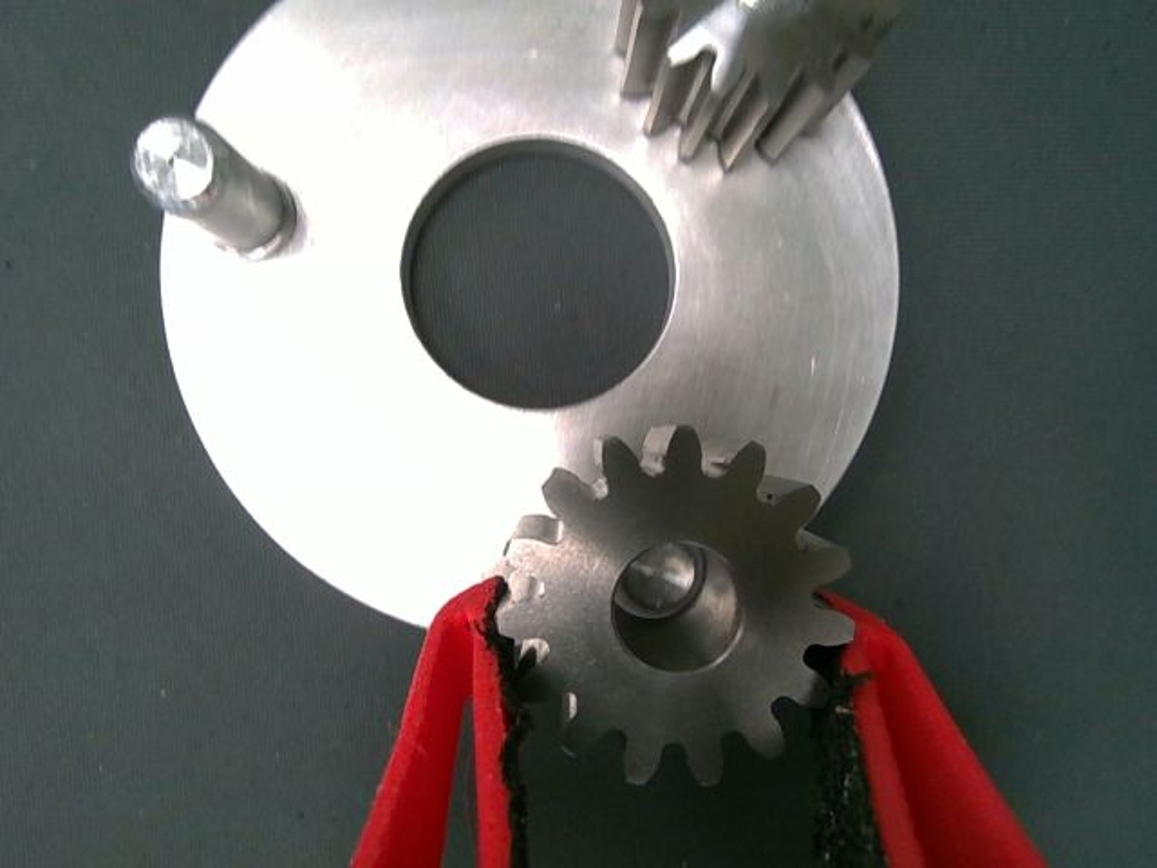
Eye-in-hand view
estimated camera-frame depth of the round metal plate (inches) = 4.8
